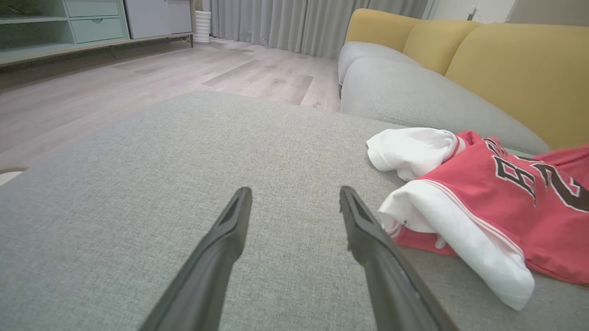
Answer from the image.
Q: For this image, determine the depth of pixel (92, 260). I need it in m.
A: About 0.152 m.
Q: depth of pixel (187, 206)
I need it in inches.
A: About 7.6 in.
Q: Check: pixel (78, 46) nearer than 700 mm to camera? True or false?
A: False.
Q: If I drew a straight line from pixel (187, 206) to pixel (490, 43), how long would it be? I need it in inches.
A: About 59.1 in.
